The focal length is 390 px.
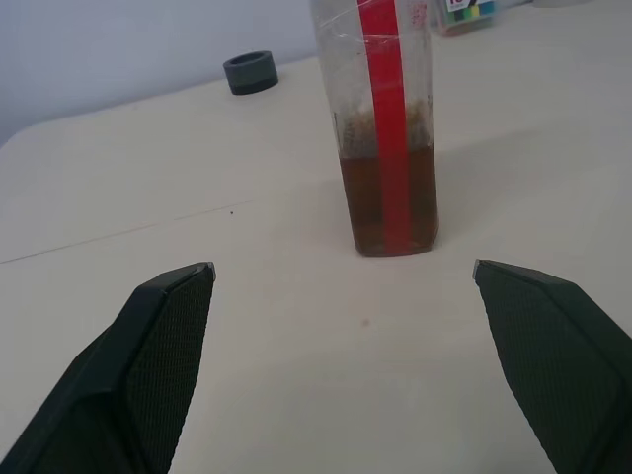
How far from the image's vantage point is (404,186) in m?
0.19

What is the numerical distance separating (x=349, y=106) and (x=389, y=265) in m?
0.08

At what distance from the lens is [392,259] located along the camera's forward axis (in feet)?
0.66

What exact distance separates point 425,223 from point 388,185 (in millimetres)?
28

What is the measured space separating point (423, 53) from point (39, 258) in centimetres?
28.7

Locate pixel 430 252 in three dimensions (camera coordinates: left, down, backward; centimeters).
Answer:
(-5.7, 0.7, -19.7)

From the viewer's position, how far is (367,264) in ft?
0.66

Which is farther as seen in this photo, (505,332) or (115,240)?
(115,240)

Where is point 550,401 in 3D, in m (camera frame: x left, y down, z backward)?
(-0.043, 0.030, -0.071)

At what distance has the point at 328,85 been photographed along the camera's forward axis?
175 millimetres

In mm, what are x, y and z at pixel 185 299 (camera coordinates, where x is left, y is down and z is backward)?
(28, 13, -82)

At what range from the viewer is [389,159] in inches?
7.09

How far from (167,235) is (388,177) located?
15.9 cm

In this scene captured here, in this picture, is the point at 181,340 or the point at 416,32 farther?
the point at 416,32

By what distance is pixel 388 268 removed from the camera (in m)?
0.20

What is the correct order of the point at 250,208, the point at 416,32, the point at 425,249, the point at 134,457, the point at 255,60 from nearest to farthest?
the point at 134,457 < the point at 416,32 < the point at 425,249 < the point at 250,208 < the point at 255,60

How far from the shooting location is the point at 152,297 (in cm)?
7.3

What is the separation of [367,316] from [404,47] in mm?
114

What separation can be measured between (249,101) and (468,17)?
303 millimetres

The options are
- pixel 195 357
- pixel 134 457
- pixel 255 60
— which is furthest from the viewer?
pixel 255 60

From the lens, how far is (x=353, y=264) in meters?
0.20

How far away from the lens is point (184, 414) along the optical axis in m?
0.08
